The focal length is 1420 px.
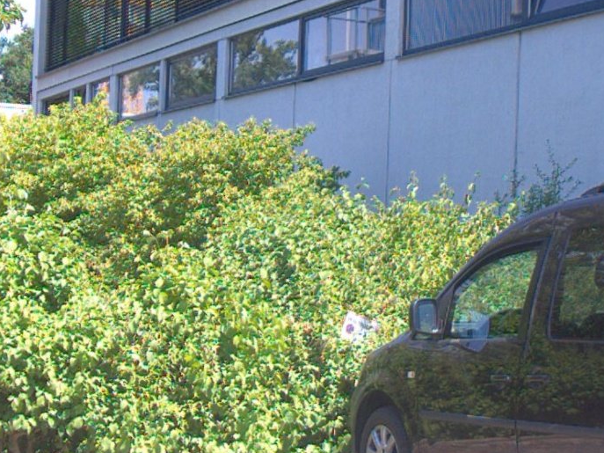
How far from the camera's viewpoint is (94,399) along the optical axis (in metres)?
8.62

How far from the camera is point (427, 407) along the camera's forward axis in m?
8.21

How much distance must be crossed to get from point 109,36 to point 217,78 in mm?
6873

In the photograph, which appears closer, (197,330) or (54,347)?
(54,347)

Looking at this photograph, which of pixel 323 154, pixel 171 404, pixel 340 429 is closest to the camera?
pixel 171 404

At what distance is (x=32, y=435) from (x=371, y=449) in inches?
82.9

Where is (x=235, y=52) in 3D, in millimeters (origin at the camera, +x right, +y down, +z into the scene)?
(-1110, -2745, 23465)

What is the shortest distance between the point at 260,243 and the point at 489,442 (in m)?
5.58

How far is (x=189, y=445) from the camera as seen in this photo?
9262mm

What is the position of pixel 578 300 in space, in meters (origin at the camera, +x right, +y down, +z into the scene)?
(1.37, 0.35, 7.09)

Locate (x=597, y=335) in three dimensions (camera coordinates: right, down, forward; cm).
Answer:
(139, 49, 672)

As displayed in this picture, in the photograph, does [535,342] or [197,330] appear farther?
[197,330]

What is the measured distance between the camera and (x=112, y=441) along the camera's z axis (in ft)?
28.9

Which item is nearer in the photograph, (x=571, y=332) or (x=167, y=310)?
(x=571, y=332)

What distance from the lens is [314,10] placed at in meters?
20.6

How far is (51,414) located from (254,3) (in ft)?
48.2

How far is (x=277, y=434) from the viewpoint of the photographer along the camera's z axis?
30.4ft

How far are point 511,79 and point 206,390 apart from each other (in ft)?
25.5

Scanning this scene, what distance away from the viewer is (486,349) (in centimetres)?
765

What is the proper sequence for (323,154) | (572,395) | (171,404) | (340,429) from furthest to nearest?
(323,154) → (340,429) → (171,404) → (572,395)

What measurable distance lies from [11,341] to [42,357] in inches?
10.2

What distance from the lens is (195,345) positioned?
30.8 feet

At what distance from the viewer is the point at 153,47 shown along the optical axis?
2654 cm
